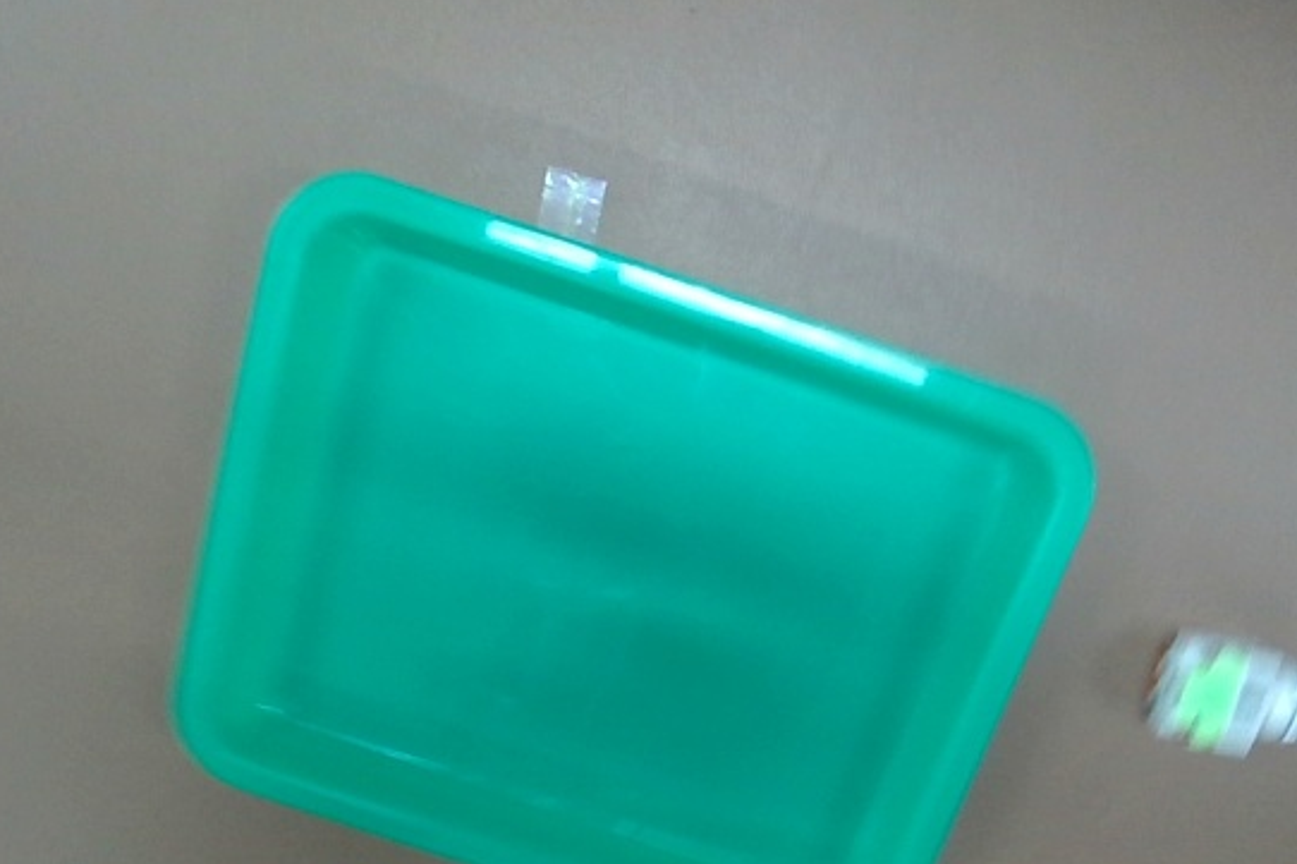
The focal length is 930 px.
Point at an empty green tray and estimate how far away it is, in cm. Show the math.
Pixel: (618, 609)
Opposite edges: (224, 454), (1001, 713)
Size in pixels = sqrt((1001 - 224)^2 + (713 - 454)^2) = 819 px
Actual size: about 33.5 cm
Distance from the camera = focal length * actual size / size in pixels = 930 * 33.5 / 819 = 38.0 cm
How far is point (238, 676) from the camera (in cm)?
40.8
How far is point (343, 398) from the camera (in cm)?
39.2
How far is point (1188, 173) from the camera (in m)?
0.35
